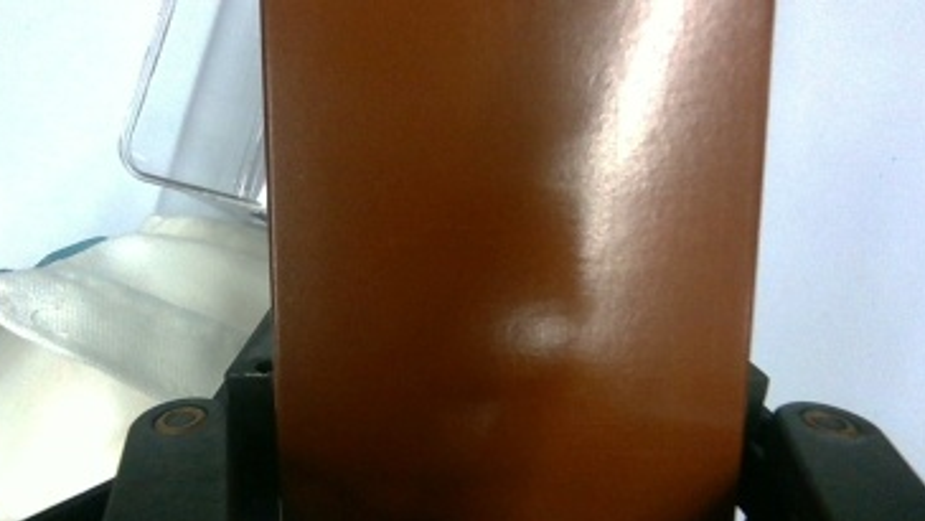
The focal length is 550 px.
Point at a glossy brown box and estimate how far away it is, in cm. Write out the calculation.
Pixel: (517, 278)
Edges: (275, 304), (750, 304)
Size in pixels = 750 - 275 = 475 px
Physical size ≈ 5.8 cm
Distance = focal length × physical size / size in pixels = 550 × 5.8 / 475 = 6.7 cm
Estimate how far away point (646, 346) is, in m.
0.067
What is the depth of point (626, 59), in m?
0.062
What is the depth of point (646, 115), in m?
0.063
